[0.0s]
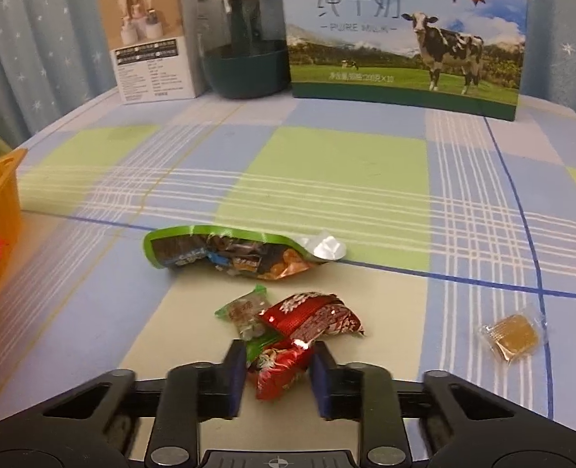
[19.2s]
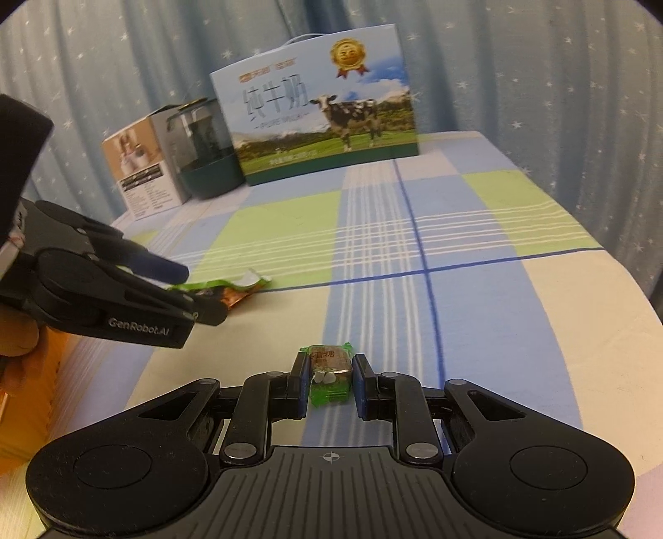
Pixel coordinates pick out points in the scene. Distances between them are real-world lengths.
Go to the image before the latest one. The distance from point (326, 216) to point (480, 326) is 12.3 centimetres.
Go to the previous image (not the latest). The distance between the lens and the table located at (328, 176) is 29.0 centimetres.
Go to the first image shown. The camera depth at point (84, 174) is 34.9 centimetres.
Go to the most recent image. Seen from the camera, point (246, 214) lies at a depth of 38.4 centimetres.
